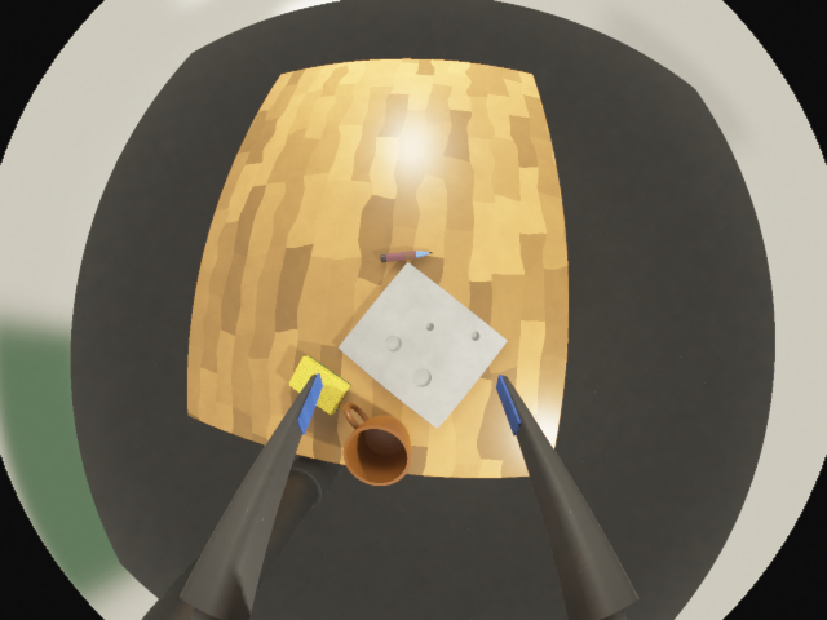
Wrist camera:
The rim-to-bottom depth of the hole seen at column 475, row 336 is 0.6 cm.
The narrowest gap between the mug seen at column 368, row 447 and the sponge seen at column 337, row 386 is 2.0 cm.
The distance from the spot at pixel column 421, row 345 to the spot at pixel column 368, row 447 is 19.7 cm.
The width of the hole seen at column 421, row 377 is 3.0 cm.
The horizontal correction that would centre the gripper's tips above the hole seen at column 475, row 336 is 9.6 cm.
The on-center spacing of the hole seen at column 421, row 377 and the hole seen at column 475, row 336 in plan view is 10.8 cm.
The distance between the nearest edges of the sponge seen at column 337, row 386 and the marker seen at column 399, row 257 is 20.1 cm.
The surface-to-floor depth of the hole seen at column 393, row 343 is 0.5 cm.
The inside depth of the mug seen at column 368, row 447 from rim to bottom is 8.7 cm.
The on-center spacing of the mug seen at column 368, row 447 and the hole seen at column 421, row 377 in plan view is 12.0 cm.
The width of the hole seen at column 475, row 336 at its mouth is 1.5 cm.
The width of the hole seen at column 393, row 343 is 2.6 cm.
